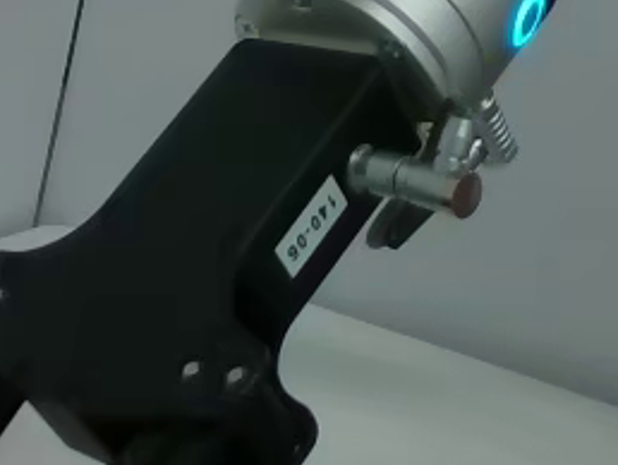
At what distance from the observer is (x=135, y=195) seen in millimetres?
271

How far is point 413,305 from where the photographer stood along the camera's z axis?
84.2cm

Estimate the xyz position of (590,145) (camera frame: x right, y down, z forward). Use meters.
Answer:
(0.151, -0.047, 0.798)

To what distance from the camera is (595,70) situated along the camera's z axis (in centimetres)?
78.8

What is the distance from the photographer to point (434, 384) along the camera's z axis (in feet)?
2.528

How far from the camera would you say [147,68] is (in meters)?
0.853

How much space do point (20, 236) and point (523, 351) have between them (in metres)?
0.298

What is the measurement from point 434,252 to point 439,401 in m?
0.112

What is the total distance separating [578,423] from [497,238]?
11.4 centimetres

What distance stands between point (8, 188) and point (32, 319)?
583 millimetres

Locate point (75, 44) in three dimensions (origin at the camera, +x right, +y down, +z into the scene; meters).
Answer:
(-0.138, -0.111, 0.859)

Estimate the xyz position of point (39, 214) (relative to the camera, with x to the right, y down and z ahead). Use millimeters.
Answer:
(-165, -11, 888)

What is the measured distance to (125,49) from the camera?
85.4 centimetres

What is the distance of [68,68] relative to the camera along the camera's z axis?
2.829ft

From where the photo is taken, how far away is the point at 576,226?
2.654ft

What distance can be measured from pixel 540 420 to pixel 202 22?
294mm

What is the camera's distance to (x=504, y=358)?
835mm
